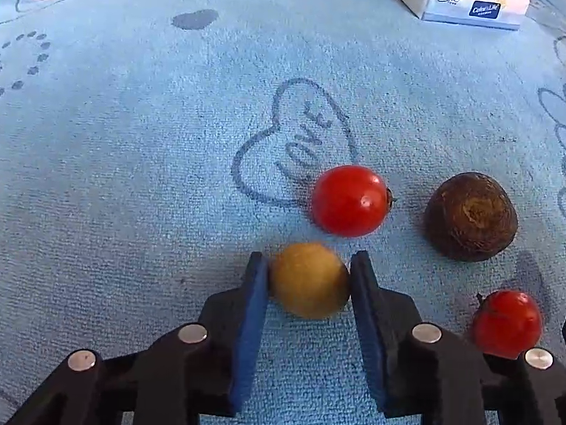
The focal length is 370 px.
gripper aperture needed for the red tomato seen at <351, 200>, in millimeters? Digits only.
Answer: 29
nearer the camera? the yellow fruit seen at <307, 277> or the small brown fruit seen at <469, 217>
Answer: yellow fruit
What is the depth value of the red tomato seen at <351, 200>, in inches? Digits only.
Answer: 5.3
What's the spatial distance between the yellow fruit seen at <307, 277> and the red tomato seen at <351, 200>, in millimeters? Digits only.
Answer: 34
